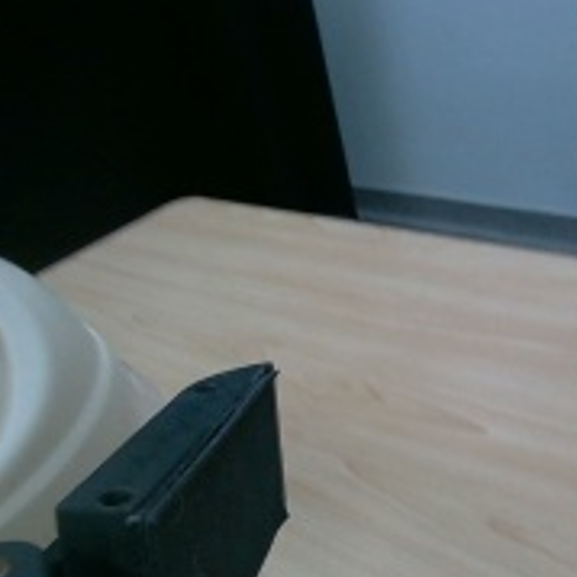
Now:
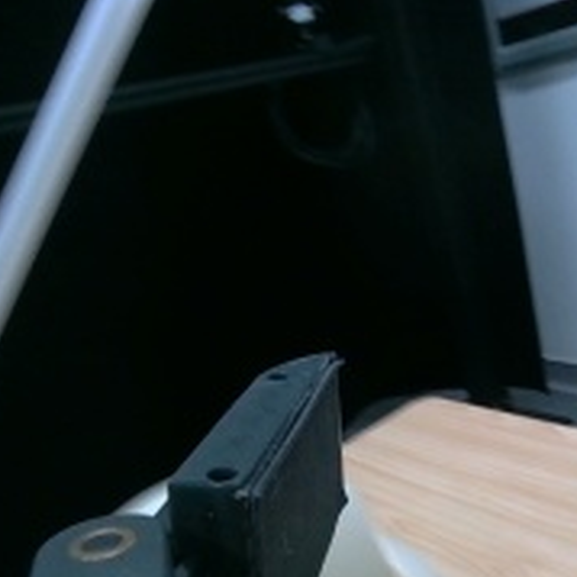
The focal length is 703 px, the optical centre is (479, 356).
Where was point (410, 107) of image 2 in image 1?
out of view
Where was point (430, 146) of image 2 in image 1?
out of view
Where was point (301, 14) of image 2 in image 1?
out of view
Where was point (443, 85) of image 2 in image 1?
out of view
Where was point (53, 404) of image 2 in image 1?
out of view
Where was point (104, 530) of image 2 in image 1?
on the gripper
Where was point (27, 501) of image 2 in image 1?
out of view
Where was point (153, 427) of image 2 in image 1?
out of view
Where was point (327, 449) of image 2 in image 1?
on the gripper
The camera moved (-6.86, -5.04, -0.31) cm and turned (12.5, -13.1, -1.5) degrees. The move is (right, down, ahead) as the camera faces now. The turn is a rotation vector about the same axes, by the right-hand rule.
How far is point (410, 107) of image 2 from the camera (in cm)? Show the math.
Same point in image 1: out of view, so can't triangulate
Estimated depth ≈ 153.5 cm
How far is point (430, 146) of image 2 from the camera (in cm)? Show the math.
Same point in image 1: out of view, so can't triangulate
Estimated depth ≈ 157.8 cm
